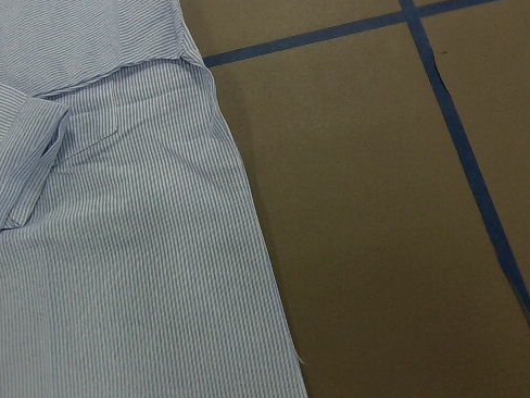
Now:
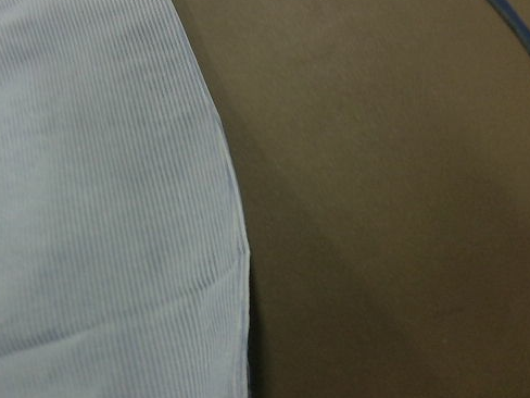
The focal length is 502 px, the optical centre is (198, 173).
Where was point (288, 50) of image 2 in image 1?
[353, 296]
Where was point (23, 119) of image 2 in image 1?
[122, 307]
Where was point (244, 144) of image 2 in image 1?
[311, 378]
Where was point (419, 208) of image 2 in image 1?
out of view
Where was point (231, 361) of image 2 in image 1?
out of view
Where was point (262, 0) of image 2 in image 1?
[334, 239]
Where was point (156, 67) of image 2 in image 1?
[242, 285]
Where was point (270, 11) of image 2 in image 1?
[341, 252]
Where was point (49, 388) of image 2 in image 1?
out of view
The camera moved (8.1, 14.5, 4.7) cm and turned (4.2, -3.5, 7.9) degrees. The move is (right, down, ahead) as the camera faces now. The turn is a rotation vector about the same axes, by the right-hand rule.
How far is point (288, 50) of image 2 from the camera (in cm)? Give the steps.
In image 1: (353, 296)
Lens distortion: small
With the camera's turn undone = (353, 296) rotated by (-4.2, 3.5, -7.9) degrees = (410, 313)
Shift in y = 313 - 50 = 263 px
Pixels from centre = 313 - 173 = 140 px
Depth = (focal length · move down - pixels from centre · move ahead) / shift = (502 · 14.5 - 140 · 4.7) / 263 = (7279 - 658) / 263 = 6621 / 263 = 25.2 cm
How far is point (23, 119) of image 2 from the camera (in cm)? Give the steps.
In image 1: (122, 307)
Lens distortion: small
With the camera's turn undone = (122, 307) rotated by (-4.2, 3.5, -7.9) degrees = (174, 354)
Shift in y = 354 - 119 = 235 px
Pixels from centre = 354 - 173 = 181 px
Depth = (focal length · move down - pixels from centre · move ahead) / shift = (502 · 14.5 - 181 · 4.7) / 235 = (7279 - 850.7) / 235 = 6428.3 / 235 = 27.4 cm
